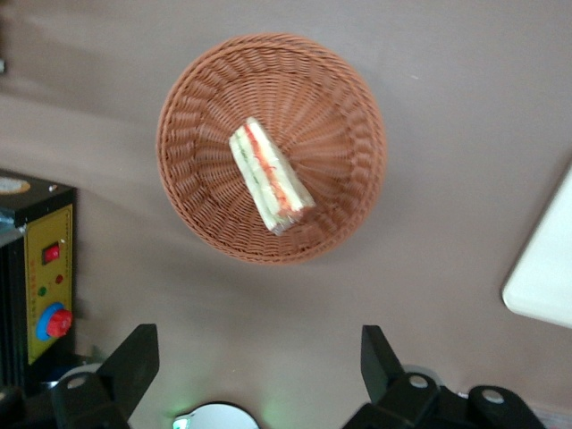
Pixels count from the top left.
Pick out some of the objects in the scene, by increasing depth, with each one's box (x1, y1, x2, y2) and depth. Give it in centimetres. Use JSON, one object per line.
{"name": "wrapped sandwich", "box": [229, 118, 315, 235], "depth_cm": 39.3}
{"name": "black and yellow machine", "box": [0, 170, 75, 395], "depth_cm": 45.3}
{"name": "brown wicker basket", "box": [157, 34, 386, 264], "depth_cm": 45.8}
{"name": "white plastic board", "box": [503, 168, 572, 328], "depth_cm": 53.0}

